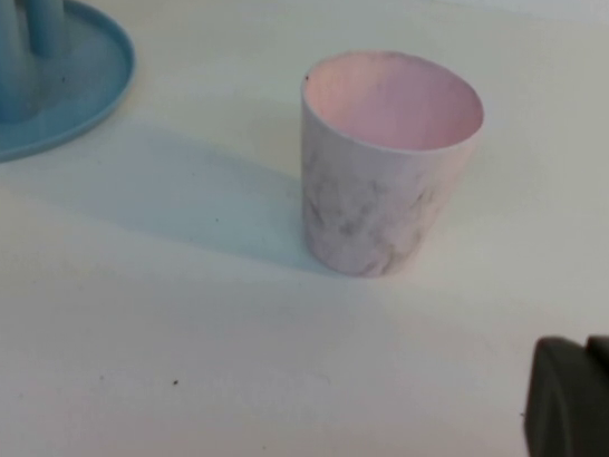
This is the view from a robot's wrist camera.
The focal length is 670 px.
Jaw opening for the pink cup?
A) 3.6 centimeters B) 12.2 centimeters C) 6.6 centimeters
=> C
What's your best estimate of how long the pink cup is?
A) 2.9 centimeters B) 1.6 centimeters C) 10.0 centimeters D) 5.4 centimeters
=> C
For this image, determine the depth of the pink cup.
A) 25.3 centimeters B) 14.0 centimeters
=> A
